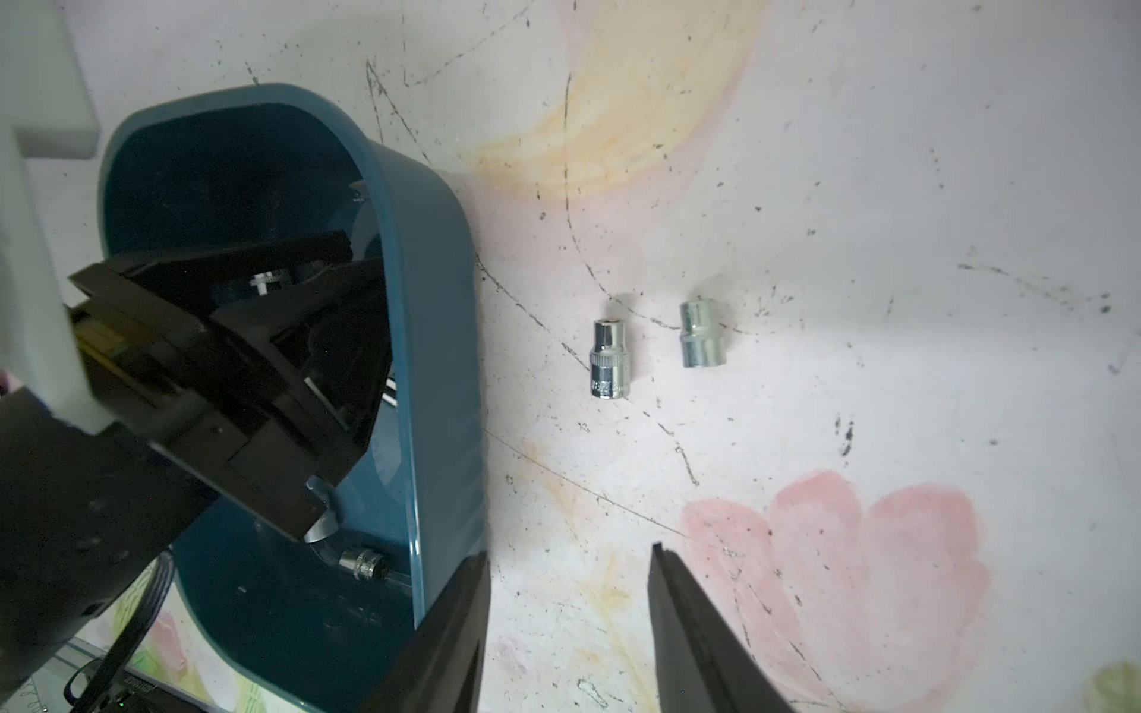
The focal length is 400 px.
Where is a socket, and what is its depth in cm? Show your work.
Pixel: (610, 357)
Opposite edges: (609, 319), (609, 398)
Size in pixels = 398 - 319 = 79 px
Physical size ≈ 3.0 cm
Distance from the camera = focal length · physical size / size in pixels = 400 · 3.0 / 79 = 15.2 cm
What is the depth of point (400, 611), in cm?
23.5
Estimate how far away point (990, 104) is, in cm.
11.9
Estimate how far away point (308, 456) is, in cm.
13.0
